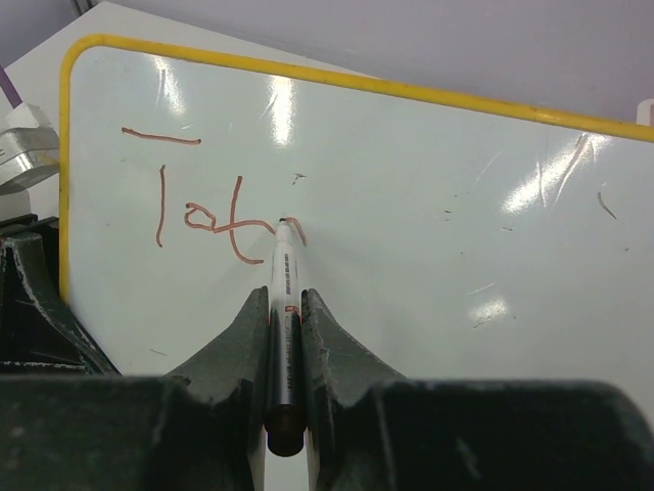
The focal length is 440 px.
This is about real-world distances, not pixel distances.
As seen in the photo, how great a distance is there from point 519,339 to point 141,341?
0.206 m

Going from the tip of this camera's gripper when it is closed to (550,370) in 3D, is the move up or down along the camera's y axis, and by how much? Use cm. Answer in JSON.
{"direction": "down", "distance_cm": 4.1}

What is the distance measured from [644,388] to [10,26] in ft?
2.814

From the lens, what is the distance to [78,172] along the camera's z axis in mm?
236

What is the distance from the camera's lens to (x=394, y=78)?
0.601 m

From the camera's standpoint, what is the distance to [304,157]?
0.204 metres

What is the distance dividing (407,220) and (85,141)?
0.175 m

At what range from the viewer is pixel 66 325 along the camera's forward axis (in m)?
0.252

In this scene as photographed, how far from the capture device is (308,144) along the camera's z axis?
0.202 meters

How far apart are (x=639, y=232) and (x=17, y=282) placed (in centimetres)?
31.1

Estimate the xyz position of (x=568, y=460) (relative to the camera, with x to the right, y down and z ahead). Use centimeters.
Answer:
(1.7, 1.5, 3.2)

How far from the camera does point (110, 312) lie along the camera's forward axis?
257mm

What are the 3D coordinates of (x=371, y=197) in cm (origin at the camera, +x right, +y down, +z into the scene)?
(2.0, -2.2, 20.5)

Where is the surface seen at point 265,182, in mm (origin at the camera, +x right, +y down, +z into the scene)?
(-30, -30, 212)

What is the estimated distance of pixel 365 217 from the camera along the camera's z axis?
0.682ft

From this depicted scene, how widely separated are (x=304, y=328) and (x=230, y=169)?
0.120m

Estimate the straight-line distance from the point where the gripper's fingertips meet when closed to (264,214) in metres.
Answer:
0.077

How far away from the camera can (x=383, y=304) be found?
0.218 metres

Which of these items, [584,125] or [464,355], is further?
[464,355]

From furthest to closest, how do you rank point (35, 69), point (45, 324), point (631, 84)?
1. point (35, 69)
2. point (631, 84)
3. point (45, 324)

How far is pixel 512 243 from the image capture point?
20.3 cm

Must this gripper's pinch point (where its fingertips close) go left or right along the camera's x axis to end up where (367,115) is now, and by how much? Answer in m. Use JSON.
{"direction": "right", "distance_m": 0.031}

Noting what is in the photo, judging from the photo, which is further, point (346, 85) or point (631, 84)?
point (631, 84)

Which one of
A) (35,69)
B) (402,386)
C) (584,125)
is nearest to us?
(402,386)

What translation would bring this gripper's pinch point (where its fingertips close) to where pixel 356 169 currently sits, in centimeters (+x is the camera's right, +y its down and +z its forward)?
(2.7, -5.2, 5.3)

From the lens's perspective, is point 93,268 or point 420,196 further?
point 93,268

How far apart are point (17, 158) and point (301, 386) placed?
0.209 metres
